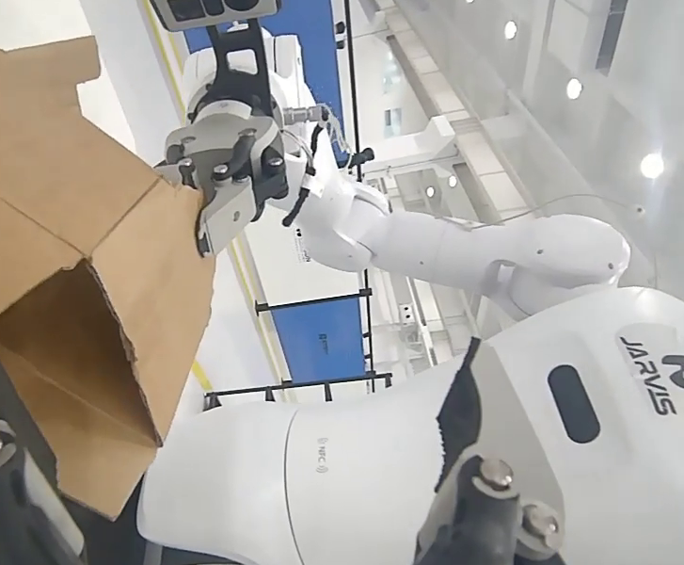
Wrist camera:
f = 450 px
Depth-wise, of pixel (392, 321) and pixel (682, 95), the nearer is pixel (682, 95).
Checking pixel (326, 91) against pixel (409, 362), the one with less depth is pixel (326, 91).
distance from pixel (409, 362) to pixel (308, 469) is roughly 5.0 meters
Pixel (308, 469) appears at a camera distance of 0.4 meters.
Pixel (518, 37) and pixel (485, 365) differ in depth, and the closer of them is pixel (485, 365).
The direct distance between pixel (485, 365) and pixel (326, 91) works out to 3.4 meters.
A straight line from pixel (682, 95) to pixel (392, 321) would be 3.3 meters long.
